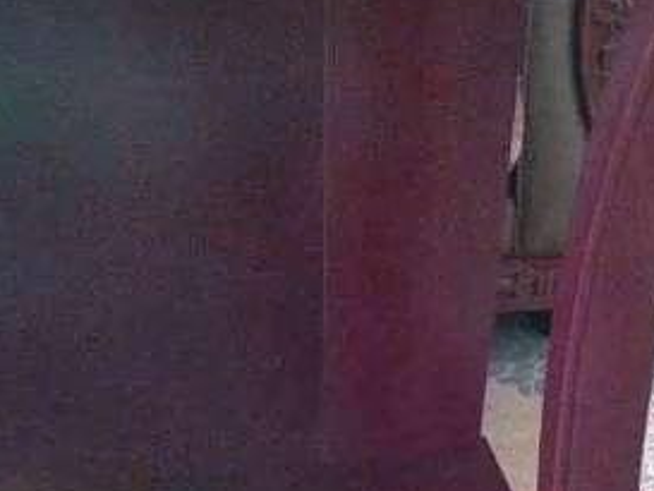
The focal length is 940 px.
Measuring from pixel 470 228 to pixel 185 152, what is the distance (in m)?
0.275

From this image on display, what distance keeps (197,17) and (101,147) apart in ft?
0.446

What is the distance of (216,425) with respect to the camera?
37.32 inches

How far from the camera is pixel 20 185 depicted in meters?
0.841

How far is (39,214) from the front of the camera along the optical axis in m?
0.853

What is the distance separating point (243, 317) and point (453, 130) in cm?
26.6

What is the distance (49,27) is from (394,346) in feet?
1.372

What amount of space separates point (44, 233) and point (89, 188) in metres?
0.056

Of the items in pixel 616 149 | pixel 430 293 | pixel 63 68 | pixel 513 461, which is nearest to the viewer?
pixel 616 149

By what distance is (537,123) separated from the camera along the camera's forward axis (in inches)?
46.61

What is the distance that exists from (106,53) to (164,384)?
307mm

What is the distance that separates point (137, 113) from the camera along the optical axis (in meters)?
0.844

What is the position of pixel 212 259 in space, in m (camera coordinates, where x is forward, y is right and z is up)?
(0.895, -0.103, -0.015)

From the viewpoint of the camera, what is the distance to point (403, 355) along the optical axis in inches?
37.70

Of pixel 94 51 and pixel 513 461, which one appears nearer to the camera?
pixel 94 51

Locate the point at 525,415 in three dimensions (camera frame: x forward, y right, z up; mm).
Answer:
(1233, 268, -229)

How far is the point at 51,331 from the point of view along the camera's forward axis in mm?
889

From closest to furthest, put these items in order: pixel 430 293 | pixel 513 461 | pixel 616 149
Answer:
1. pixel 616 149
2. pixel 430 293
3. pixel 513 461

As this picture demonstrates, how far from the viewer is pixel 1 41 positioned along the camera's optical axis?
788 mm

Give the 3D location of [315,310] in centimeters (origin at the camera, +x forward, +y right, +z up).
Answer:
(92.6, -1.0, -6.4)

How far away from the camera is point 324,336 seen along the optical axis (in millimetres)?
937

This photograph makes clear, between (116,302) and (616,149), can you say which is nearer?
(616,149)
